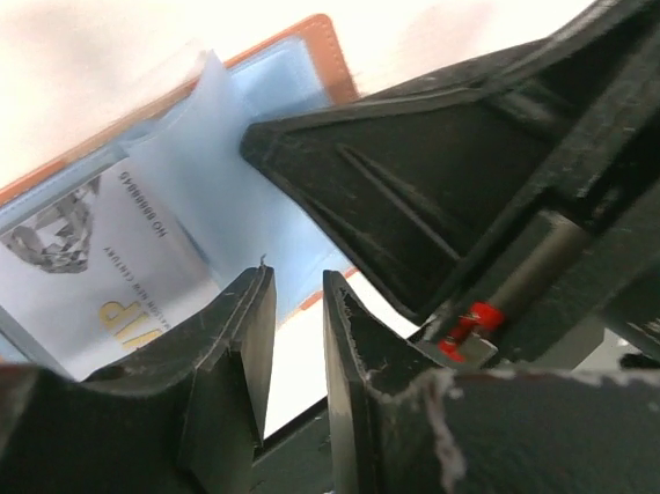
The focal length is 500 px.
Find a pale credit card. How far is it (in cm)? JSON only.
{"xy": [95, 274], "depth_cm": 16.1}
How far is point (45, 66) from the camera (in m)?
0.137
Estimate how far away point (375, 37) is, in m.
0.194
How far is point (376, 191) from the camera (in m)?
0.143
